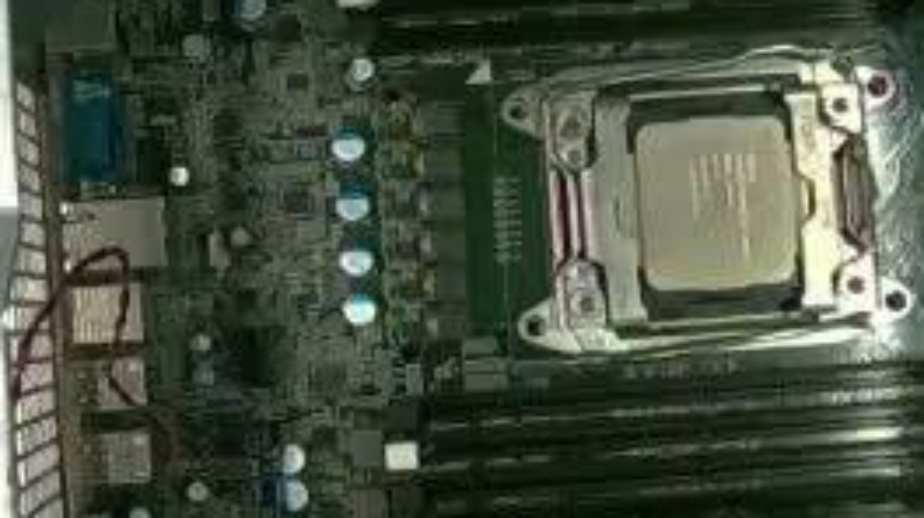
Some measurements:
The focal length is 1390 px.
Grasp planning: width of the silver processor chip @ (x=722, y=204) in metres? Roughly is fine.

0.04

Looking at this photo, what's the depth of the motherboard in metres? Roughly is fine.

0.36

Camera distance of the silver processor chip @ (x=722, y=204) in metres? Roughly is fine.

0.35

